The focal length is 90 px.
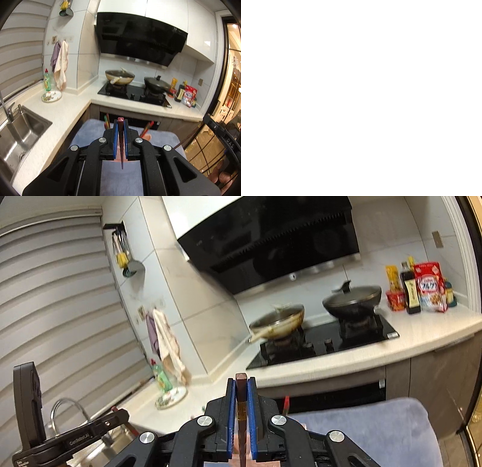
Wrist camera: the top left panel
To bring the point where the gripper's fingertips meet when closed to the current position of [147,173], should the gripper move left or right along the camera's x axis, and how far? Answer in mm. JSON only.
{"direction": "right", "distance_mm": 17}

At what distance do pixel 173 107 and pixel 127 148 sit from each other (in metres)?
0.958

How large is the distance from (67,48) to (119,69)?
0.751m

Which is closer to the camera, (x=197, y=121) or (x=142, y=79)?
(x=197, y=121)

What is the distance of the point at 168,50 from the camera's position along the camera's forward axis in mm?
846

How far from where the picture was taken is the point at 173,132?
0.865 meters

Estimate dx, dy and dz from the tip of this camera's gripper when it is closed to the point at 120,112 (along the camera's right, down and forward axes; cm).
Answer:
(-0.3, 9.6, 67.2)

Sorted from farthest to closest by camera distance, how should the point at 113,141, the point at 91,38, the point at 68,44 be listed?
the point at 91,38 > the point at 68,44 > the point at 113,141

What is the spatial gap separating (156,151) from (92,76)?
1.087m

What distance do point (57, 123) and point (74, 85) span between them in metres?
0.398

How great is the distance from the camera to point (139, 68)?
3.872 feet

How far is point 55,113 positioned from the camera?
0.497 metres

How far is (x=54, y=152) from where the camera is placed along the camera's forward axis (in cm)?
28.7

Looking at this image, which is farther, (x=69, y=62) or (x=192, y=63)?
(x=192, y=63)

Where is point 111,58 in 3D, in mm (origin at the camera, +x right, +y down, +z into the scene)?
(-132, -522, 1155)

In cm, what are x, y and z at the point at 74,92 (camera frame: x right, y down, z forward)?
(-41.4, -4.5, 75.2)

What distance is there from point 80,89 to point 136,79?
0.765 meters

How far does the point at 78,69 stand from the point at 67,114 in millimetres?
387

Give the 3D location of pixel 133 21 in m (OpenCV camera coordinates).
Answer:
(0.112, -0.683, 0.612)

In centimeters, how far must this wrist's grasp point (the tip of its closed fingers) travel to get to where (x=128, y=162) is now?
38.0

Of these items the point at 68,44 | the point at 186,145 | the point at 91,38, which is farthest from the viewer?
the point at 186,145

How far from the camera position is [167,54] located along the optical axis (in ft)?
2.941

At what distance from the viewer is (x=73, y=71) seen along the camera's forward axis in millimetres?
679

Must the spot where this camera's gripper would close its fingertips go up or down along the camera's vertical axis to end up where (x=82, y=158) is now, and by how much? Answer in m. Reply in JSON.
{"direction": "down", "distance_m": 0.018}

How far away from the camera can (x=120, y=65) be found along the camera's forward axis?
1187 millimetres

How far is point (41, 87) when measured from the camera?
69.0cm
